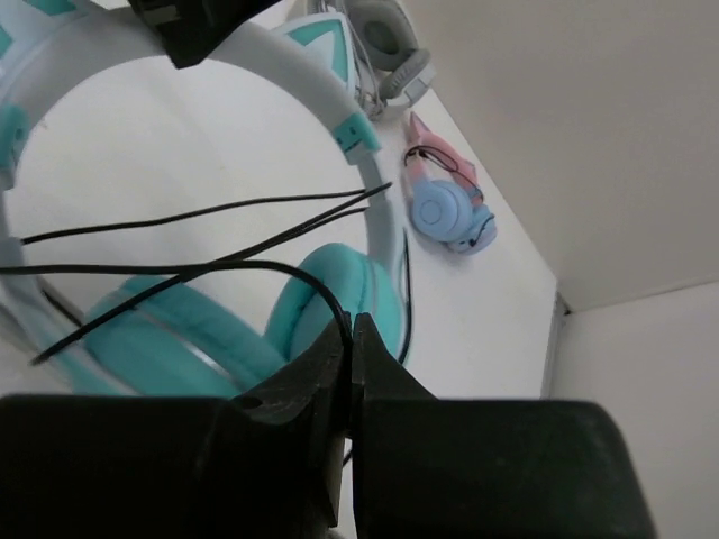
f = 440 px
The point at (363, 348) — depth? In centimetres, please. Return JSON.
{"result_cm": 10.7}

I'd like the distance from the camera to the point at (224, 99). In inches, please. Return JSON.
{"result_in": 18.0}

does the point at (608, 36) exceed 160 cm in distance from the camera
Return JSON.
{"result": false}

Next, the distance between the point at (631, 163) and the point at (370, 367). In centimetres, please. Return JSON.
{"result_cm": 83.7}

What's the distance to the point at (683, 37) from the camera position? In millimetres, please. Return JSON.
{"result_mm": 633}

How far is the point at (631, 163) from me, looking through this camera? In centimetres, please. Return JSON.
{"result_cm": 76.5}

